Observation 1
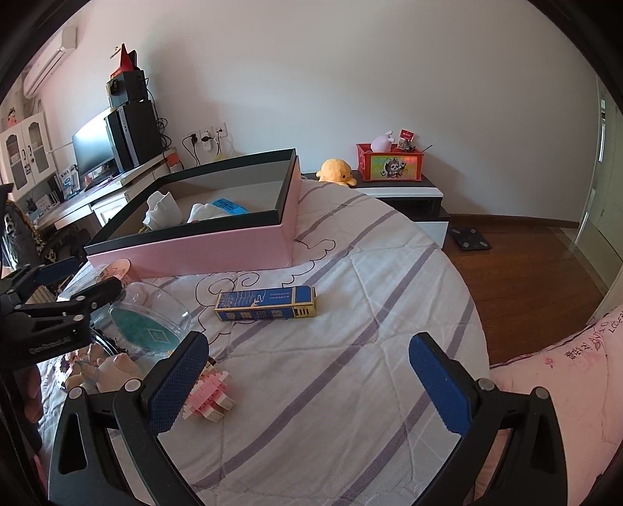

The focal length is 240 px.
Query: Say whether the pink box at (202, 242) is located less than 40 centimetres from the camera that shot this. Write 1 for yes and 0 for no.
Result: 1
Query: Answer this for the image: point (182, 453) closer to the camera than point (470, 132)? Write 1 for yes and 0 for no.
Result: 1
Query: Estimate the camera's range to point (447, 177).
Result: about 129.1 centimetres
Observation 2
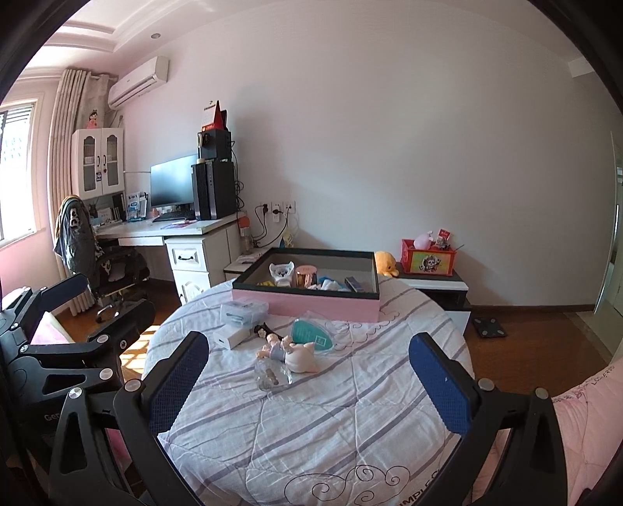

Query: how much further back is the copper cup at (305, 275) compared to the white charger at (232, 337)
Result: about 14.2 centimetres
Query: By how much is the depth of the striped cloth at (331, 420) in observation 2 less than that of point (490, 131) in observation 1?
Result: 81.1 centimetres
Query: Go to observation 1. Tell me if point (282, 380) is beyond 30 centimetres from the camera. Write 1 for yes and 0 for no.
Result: 0
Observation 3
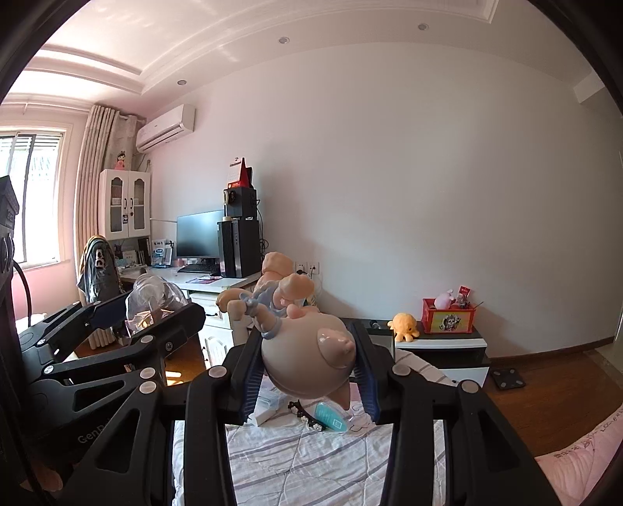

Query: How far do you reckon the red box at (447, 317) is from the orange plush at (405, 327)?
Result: about 29.1 centimetres
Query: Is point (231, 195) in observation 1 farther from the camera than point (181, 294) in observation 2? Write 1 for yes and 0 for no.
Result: 0
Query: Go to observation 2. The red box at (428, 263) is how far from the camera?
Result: about 131.5 centimetres
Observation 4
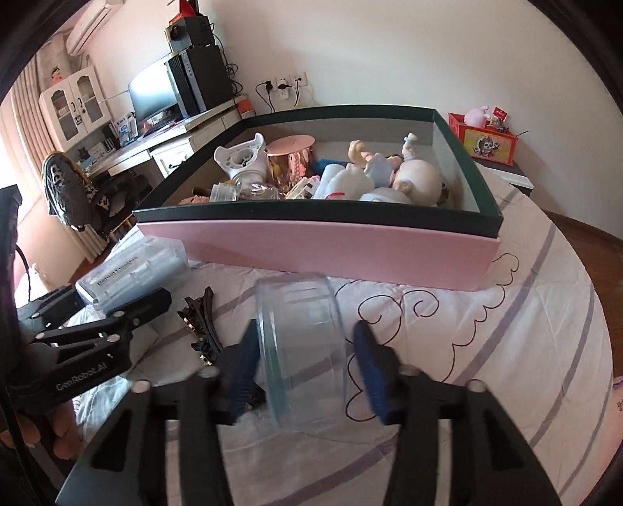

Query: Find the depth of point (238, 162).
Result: about 22.8 centimetres
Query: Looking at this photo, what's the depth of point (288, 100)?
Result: about 106.3 centimetres
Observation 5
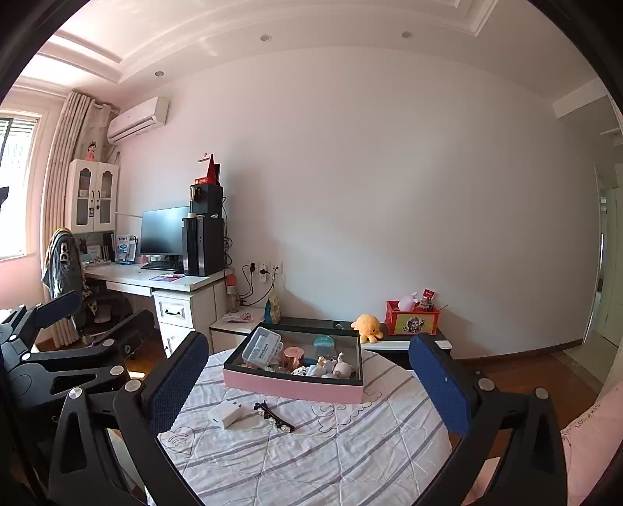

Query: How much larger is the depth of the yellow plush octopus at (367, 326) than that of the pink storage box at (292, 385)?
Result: about 89.3 centimetres
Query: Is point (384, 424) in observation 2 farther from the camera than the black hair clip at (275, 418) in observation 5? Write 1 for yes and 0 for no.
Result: 0
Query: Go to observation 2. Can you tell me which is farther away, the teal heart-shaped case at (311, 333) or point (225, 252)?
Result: point (225, 252)
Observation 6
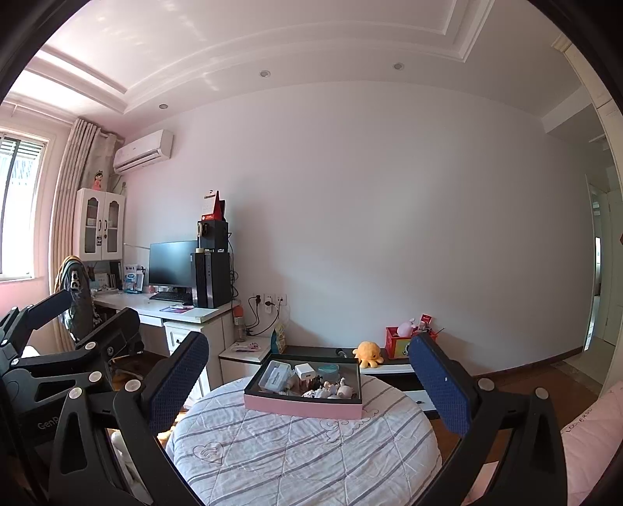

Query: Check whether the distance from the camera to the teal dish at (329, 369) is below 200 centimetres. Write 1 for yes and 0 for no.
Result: 1
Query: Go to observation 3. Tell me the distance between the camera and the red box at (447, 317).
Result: about 123.7 centimetres
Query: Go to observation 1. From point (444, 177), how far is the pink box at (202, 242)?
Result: about 157.0 centimetres
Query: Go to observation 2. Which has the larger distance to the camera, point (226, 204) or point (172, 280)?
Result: point (172, 280)
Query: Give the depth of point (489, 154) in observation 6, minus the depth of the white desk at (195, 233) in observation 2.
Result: 22.9 centimetres
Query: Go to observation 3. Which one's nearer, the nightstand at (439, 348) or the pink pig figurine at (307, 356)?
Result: the pink pig figurine
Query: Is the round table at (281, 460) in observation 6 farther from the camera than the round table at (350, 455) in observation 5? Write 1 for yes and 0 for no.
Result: 1
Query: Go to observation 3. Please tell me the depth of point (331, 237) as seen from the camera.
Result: about 159.8 centimetres
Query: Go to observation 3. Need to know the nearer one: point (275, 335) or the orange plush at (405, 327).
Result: point (275, 335)
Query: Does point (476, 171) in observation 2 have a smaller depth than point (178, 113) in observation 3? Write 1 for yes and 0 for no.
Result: 1
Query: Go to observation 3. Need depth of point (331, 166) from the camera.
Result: about 153.2 centimetres
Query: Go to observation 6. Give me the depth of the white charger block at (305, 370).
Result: about 57.2 centimetres
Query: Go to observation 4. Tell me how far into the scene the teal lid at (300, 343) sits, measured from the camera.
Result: about 9.1 centimetres
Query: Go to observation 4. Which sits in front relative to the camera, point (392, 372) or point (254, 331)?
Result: point (392, 372)
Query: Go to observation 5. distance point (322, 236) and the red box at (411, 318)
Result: about 78.0 centimetres
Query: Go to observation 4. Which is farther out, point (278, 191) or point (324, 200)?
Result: point (278, 191)
